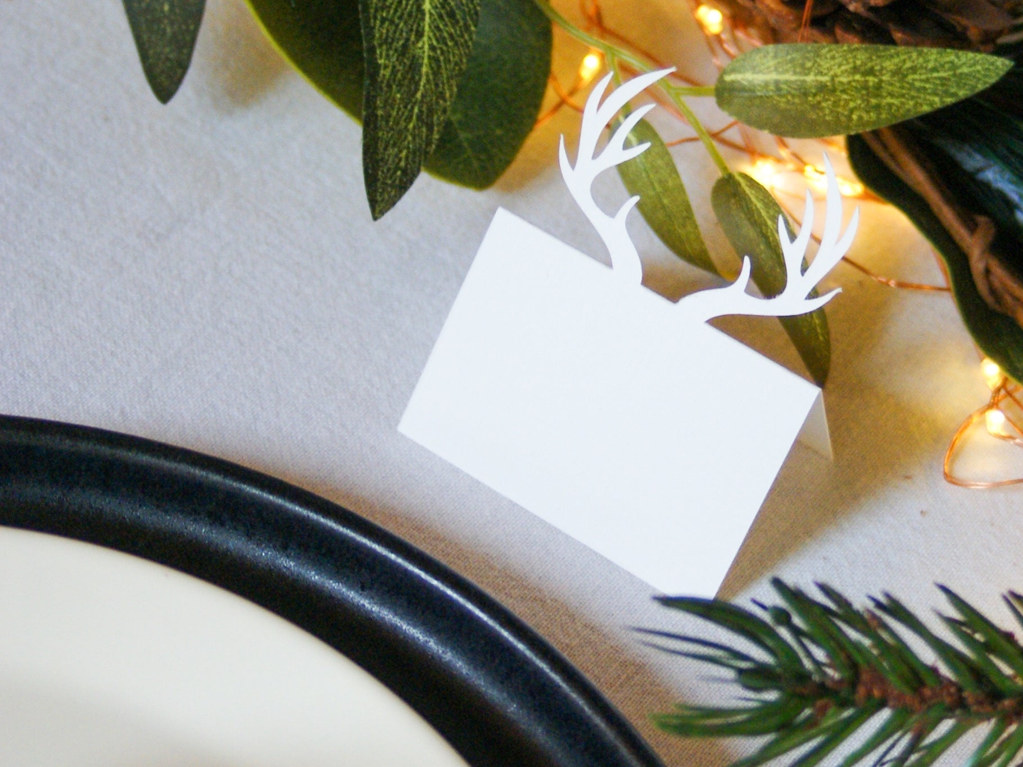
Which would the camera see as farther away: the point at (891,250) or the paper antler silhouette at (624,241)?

The point at (891,250)

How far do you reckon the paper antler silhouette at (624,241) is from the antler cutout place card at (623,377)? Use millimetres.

33mm

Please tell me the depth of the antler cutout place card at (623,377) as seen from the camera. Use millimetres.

416mm

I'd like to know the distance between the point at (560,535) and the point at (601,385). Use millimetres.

40mm

